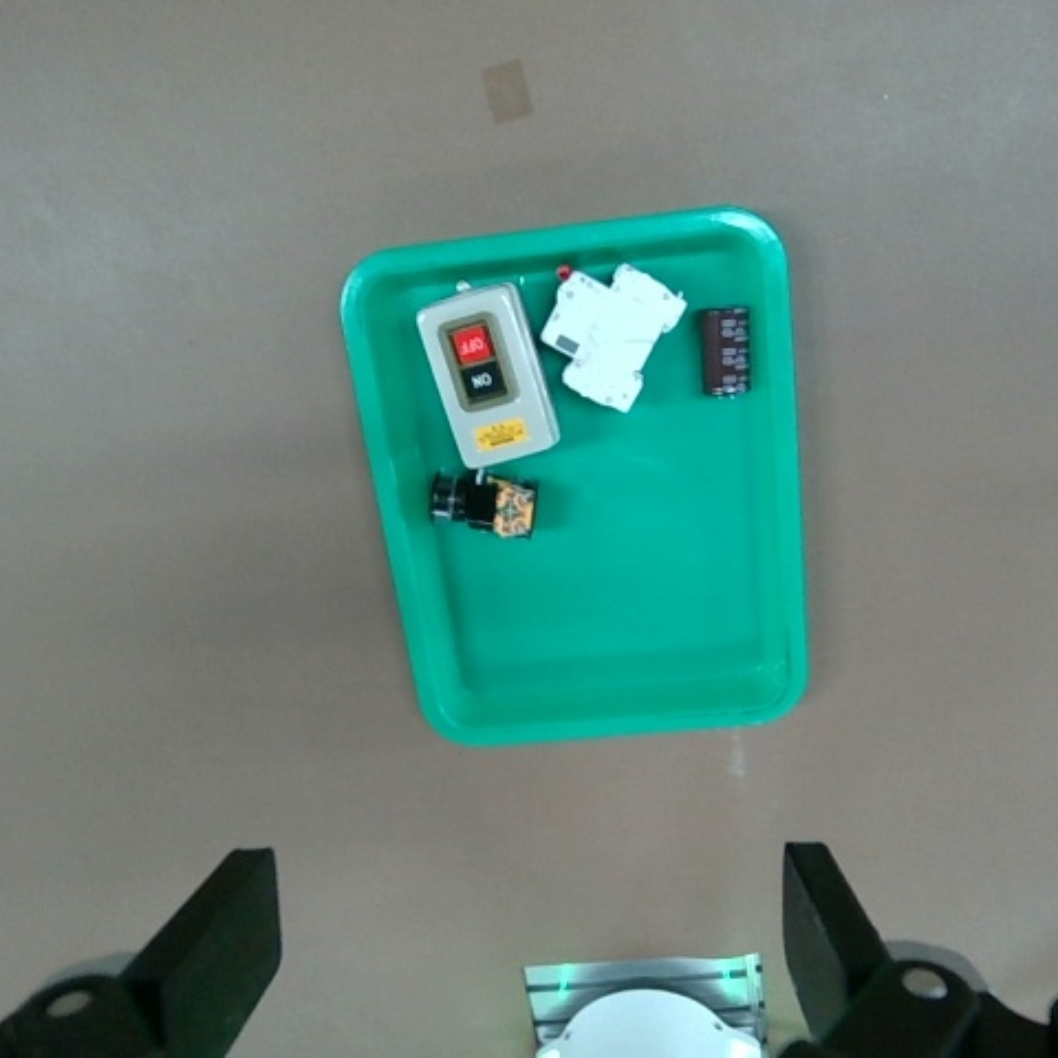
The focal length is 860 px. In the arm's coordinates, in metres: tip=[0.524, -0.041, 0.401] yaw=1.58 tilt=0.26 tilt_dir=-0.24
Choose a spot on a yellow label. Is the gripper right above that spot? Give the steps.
Yellow label: at (510, 430)
Going straight down, the gripper lands at: (613, 421)
Gap right in the image ≈ -0.060 m
Gap up in the image ≈ 0.004 m
Image right, in the arm's axes = (cos(yaw), sin(yaw)) = (cos(1.58), sin(1.58)) = (-0.009, 1.000)
Image up, in the arm's axes = (-sin(yaw), cos(yaw)) = (-1.000, -0.009)
Move = gap right * image right + gap up * image up = -0.060 * (-0.009, 1.000) + 0.004 * (-1.000, -0.009) = (-0.003, -0.060) m
New position = tip + move = (0.524, -0.041) + (-0.003, -0.060) = (0.521, -0.101) m
Distance to move = sqrt((-0.003)^2 + (-0.060)^2) = 0.060 m
Lined up (within 0.02 m)? 0.060 >= 0.02, so no
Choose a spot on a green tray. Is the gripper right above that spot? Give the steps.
Green tray: at (649, 607)
Going straight down, the gripper lands at: (613, 421)
Gap right in the image ≈ 0.024 m
Gap up in the image ≈ -0.130 m
Image right, in the arm's axes = (cos(yaw), sin(yaw)) = (cos(1.58), sin(1.58)) = (-0.009, 1.000)
Image up, in the arm's axes = (-sin(yaw), cos(yaw)) = (-1.000, -0.009)
Move = gap right * image right + gap up * image up = 0.024 * (-0.009, 1.000) + (-0.130) * (-1.000, -0.009) = (0.130, 0.025) m
New position = tip + move = (0.524, -0.041) + (0.130, 0.025) = (0.654, -0.016) m
Distance to move = sqrt(0.130^2 + 0.025^2) = 0.132 m
Lined up (within 0.02 m)? 0.132 >= 0.02, so no
